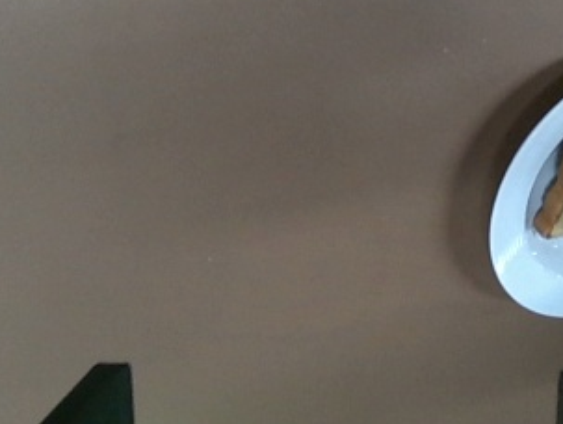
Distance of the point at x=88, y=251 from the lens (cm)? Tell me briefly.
Close to 44.8 cm.

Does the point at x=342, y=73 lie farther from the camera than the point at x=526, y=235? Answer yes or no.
No.

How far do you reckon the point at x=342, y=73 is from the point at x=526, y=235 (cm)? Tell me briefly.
About 19.1 cm, straight-line.

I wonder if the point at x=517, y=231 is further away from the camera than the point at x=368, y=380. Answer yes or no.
No.

